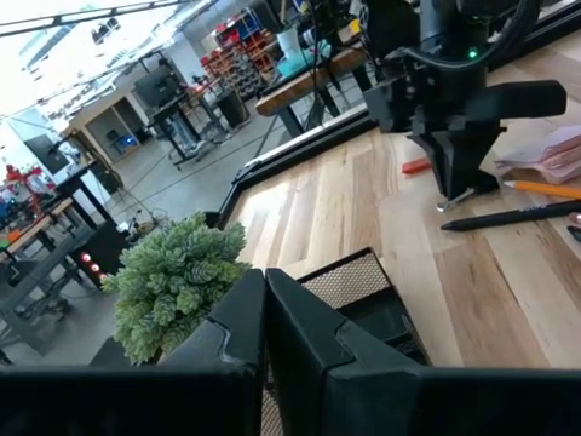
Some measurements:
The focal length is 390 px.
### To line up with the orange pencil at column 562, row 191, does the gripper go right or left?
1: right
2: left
1

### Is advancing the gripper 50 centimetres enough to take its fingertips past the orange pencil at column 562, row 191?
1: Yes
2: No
1

